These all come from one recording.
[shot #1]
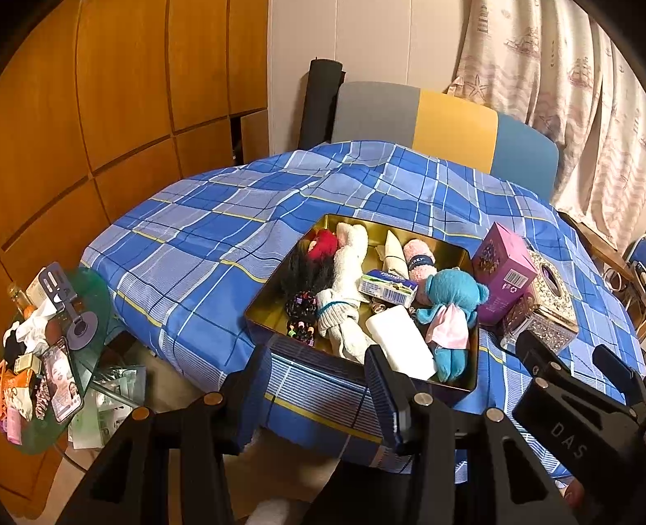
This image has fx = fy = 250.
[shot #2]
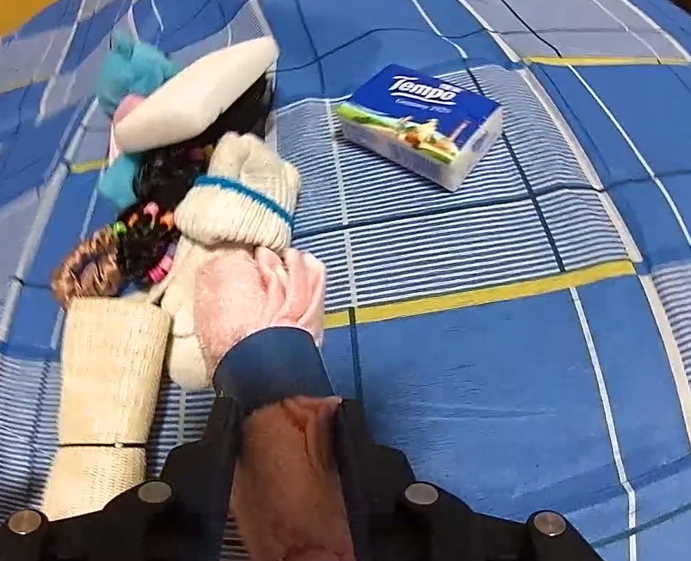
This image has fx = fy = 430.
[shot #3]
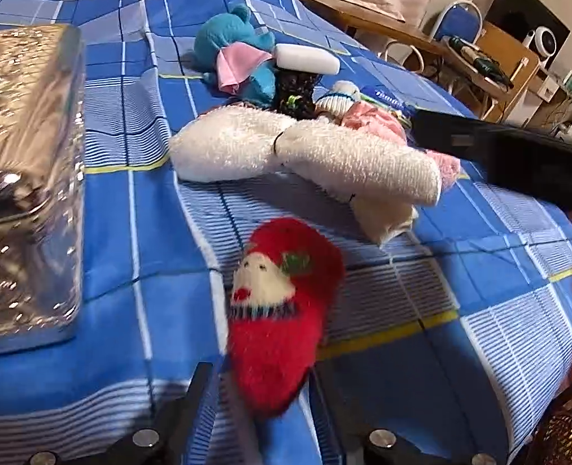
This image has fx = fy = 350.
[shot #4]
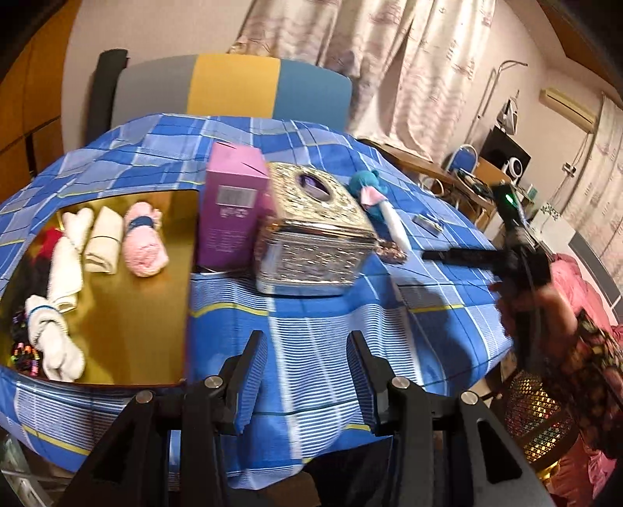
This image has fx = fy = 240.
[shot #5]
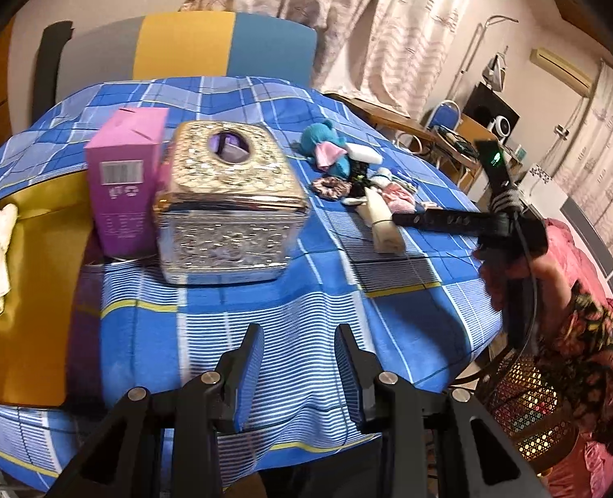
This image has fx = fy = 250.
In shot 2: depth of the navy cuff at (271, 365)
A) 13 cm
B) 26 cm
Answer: A)
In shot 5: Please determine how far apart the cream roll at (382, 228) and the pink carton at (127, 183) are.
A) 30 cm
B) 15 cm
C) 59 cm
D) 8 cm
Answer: A)
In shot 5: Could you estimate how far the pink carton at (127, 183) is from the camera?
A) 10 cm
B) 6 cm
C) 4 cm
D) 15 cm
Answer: D)
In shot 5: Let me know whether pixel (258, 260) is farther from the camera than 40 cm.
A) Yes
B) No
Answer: B)
